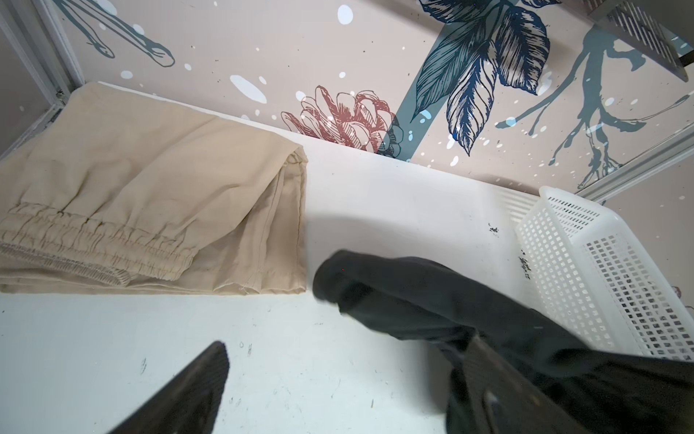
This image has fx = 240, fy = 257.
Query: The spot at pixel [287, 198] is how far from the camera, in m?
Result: 0.395
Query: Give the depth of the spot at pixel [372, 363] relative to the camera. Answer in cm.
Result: 32.5
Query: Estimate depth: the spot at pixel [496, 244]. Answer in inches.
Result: 21.2
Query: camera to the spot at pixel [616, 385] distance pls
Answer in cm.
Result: 16.6
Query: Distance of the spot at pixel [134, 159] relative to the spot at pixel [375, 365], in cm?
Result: 39.2
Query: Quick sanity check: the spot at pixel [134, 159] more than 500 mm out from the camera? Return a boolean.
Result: False
